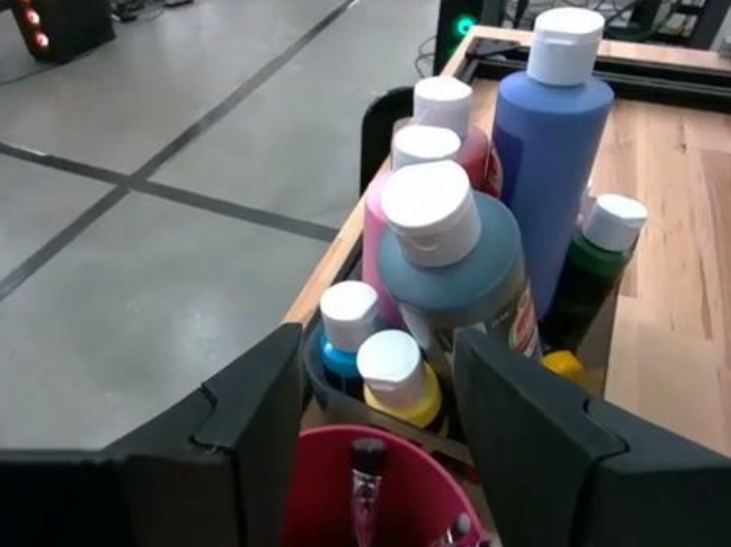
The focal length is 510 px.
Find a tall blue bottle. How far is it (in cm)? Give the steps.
Position in the image: (552, 113)
Opposite edges: (494, 143), (590, 171)
Apparent size = √((590 - 494)² + (171 - 143)²) = 100 px
Physical size ≈ 4.6 cm
Depth = focal length × physical size / apparent size = 510 × 4.6 / 100 = 23.5 cm
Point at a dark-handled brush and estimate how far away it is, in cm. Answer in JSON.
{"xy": [367, 447], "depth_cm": 15.8}
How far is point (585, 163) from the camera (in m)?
0.235
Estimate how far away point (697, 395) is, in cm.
30.7
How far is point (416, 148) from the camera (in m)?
0.205
